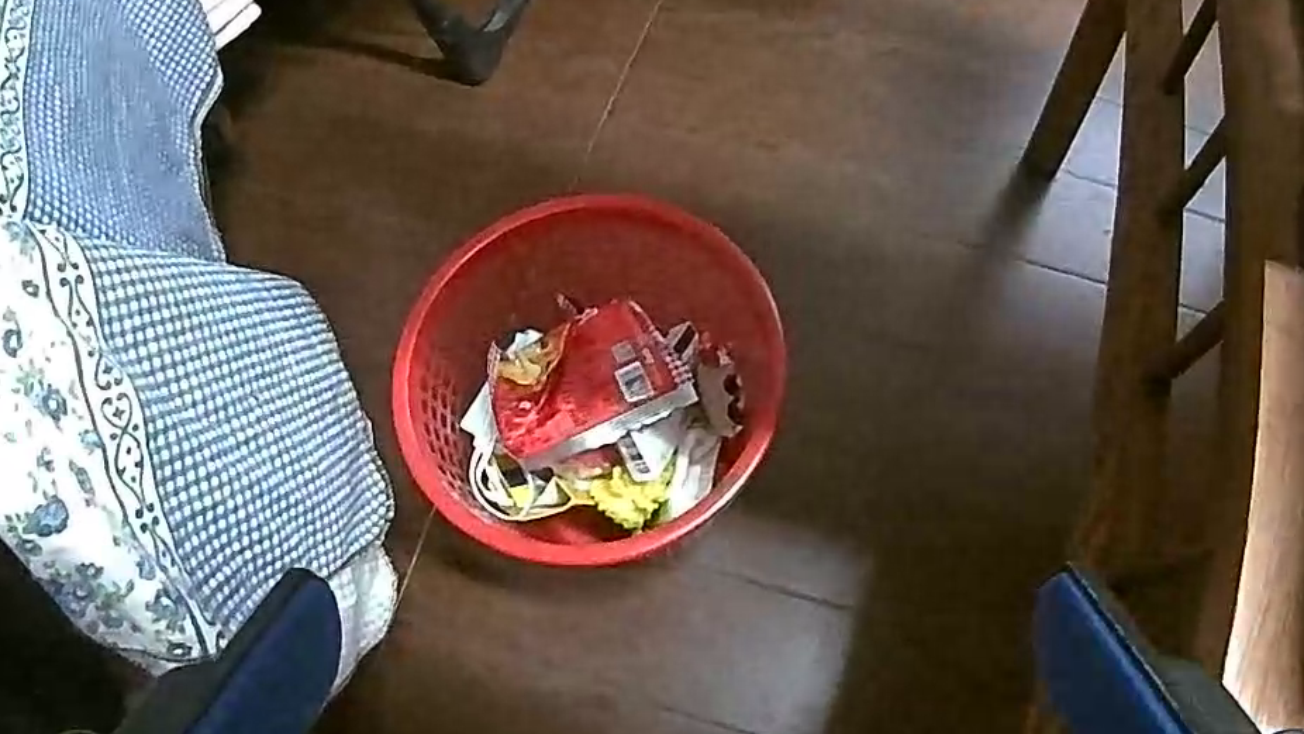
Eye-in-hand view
The estimate for the length of the red snack wrapper is 100 millimetres.
